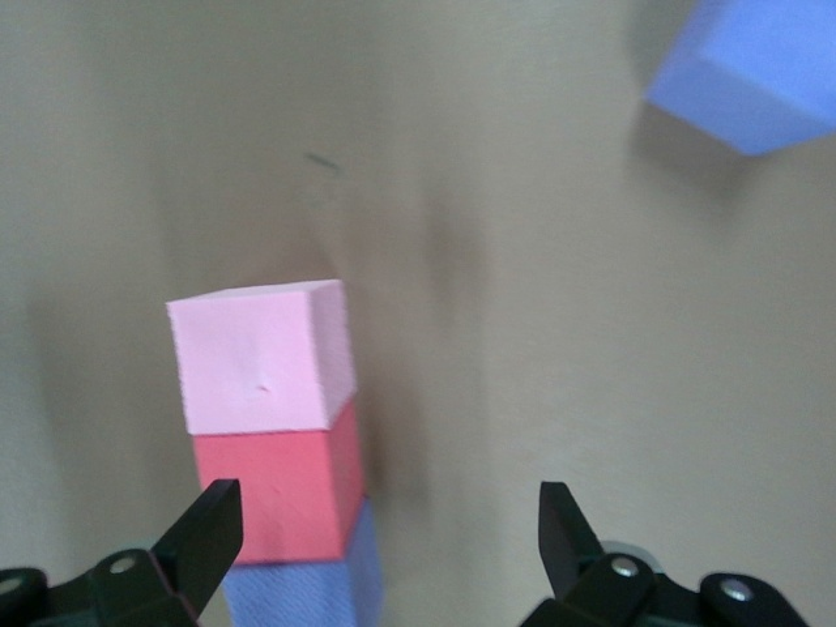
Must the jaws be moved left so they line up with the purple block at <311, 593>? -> yes
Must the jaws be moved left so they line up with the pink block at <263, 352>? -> yes
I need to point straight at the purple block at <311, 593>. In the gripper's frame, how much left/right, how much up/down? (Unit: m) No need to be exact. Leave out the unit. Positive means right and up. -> (-0.04, -0.06)
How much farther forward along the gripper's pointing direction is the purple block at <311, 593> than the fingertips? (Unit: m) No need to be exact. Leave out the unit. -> 0.05
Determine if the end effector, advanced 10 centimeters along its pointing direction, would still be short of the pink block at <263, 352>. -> no
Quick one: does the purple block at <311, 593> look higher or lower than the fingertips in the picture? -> lower
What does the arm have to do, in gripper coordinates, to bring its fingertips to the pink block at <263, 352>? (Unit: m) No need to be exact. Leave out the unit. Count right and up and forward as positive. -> (-0.06, 0.04, 0.05)
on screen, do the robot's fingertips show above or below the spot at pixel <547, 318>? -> below
